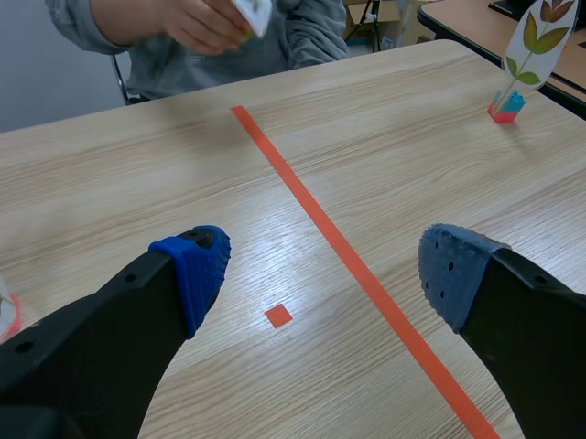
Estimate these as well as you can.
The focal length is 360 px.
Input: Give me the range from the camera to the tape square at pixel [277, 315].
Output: ~348 mm.
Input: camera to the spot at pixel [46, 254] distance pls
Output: ~365 mm.
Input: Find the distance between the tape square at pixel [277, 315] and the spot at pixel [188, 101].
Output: ~373 mm.
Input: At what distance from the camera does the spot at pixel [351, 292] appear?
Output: ~372 mm.
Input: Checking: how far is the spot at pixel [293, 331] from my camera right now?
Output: ~340 mm.
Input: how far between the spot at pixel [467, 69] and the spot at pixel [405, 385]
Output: ~632 mm.
